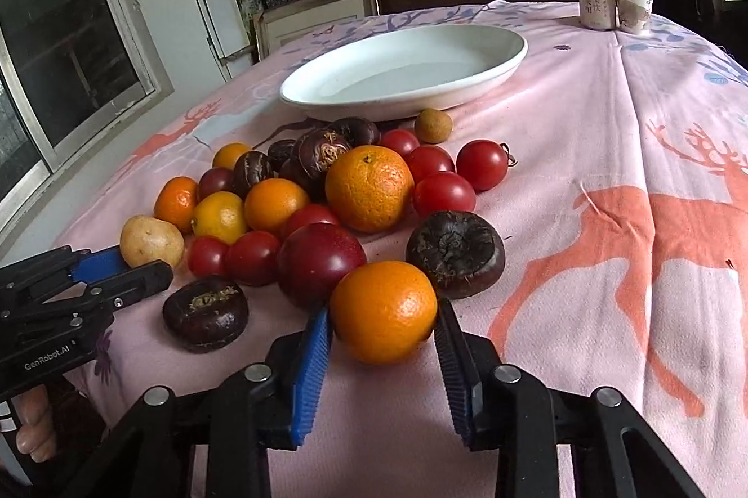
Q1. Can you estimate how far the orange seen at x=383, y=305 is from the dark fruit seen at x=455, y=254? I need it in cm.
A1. 4.5 centimetres

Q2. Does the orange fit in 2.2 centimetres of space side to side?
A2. No

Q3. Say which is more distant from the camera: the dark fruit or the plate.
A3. The plate

